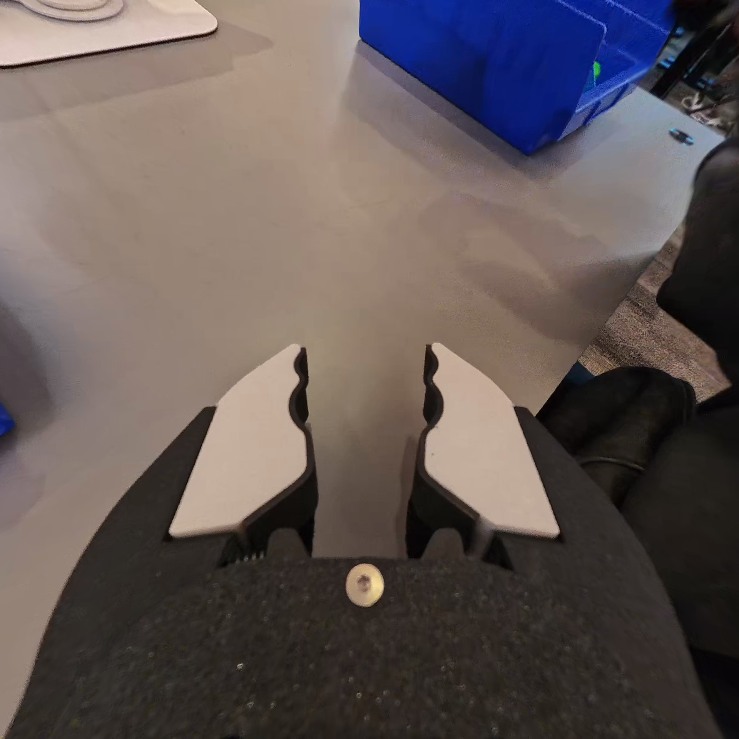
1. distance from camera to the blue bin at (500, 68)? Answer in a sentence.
Its depth is about 0.299 m.
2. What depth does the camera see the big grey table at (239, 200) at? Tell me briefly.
0.239 m or so.
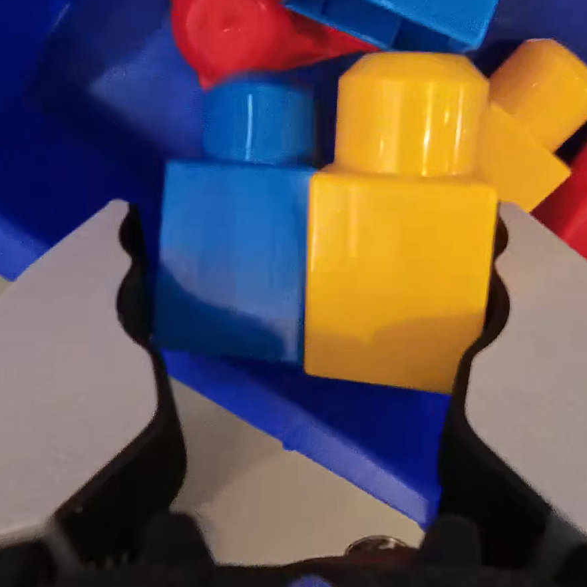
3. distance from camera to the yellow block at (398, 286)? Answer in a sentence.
Its depth is about 0.094 m.
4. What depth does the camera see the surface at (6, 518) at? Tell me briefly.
0.065 m or so.
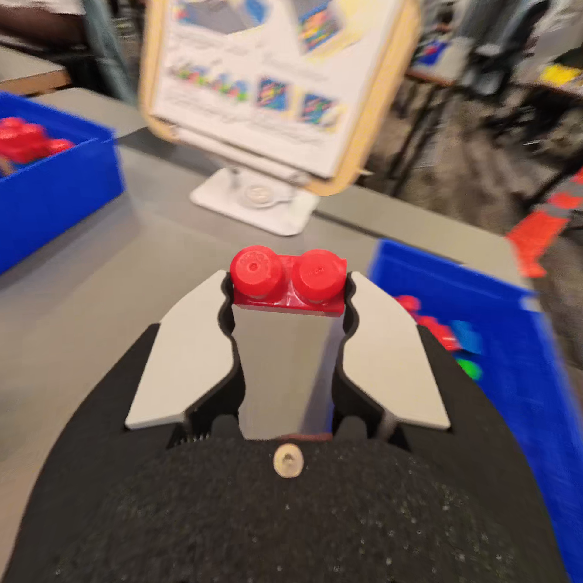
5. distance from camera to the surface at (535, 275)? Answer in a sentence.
Its depth is about 1.561 m.
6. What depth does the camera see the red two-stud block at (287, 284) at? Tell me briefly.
0.135 m or so.
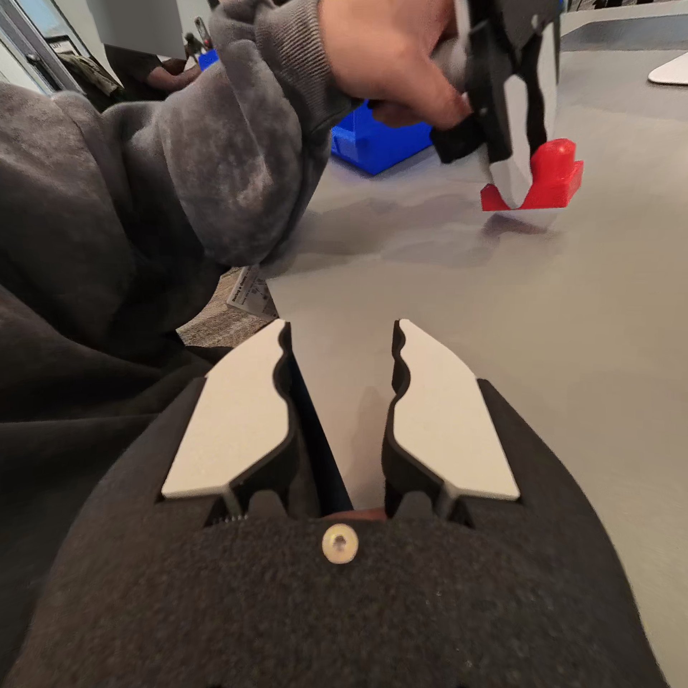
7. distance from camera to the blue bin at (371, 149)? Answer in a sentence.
Its depth is about 0.363 m.
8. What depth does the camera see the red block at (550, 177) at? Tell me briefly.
0.211 m or so.
